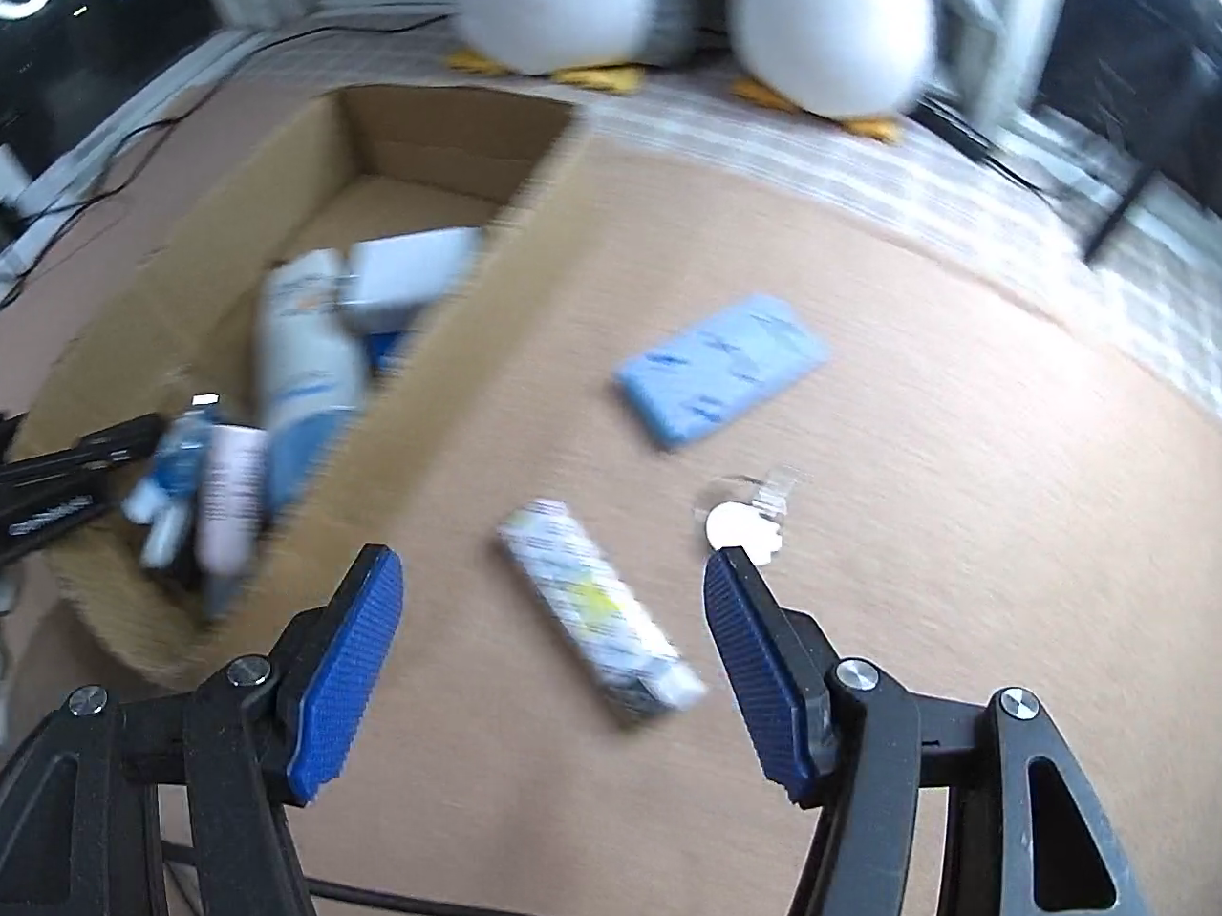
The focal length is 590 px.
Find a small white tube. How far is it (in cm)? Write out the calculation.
Location: (597, 609)
Opposite edges: (563, 639), (630, 588)
Size in the image = sqrt((630 - 563)^2 + (639 - 588)^2) = 84 px
True size ≈ 2.6 cm
Depth = focal length * true size / size in the image = 590 * 2.6 / 84 = 18.3 cm
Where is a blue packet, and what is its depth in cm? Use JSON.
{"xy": [721, 371], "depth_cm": 21.6}
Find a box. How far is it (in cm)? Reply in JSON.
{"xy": [454, 371], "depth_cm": 19.7}
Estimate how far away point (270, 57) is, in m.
0.49
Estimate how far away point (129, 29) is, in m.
0.43
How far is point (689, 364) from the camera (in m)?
0.22
